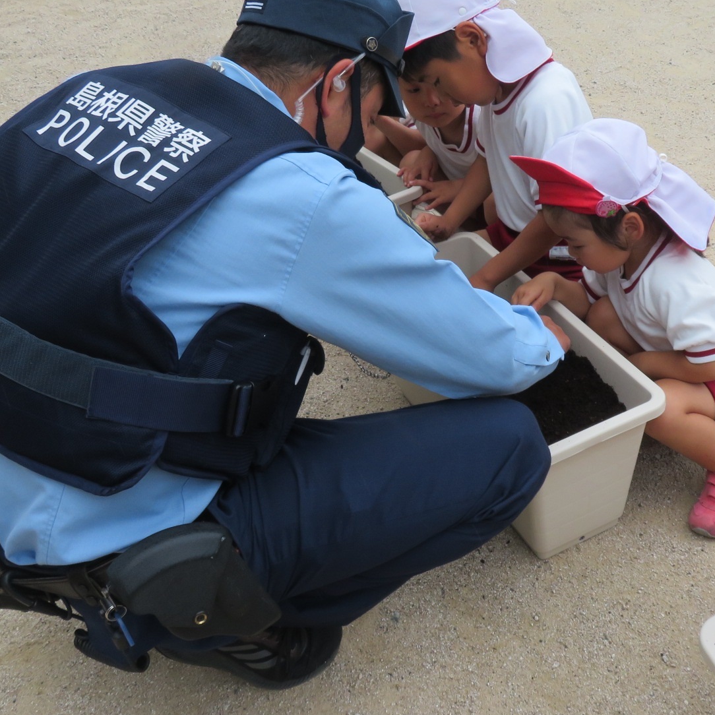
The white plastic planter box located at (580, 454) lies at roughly 146 cm from the camera.
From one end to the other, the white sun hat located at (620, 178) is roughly 30 cm.
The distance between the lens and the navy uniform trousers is 128 cm.
